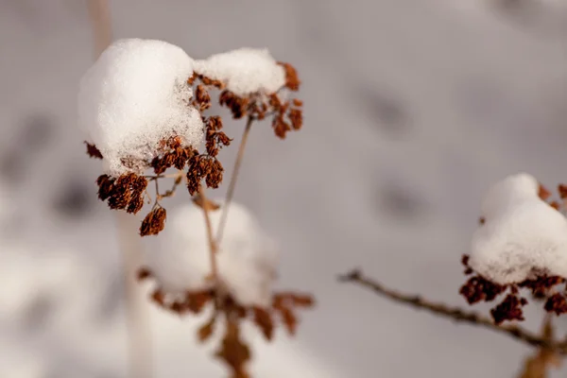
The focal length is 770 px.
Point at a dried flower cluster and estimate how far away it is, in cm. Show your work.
Pixel: (191, 156)
Edge pixels: (110, 207), (297, 78)
Apparent size = √((297 - 110)² + (207 - 78)²) = 227 px
True size ≈ 6.4 cm
Depth = focal length × true size / apparent size = 770 × 6.4 / 227 = 21.7 cm
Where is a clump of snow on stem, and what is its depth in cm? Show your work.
Pixel: (138, 102)
Edge pixels: (109, 172), (163, 42)
Apparent size = √((163 - 109)² + (172 - 42)²) = 141 px
True size ≈ 4.0 cm
Depth = focal length × true size / apparent size = 770 × 4.0 / 141 = 21.8 cm
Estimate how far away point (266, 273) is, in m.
0.32
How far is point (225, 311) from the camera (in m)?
0.30
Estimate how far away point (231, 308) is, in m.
0.30
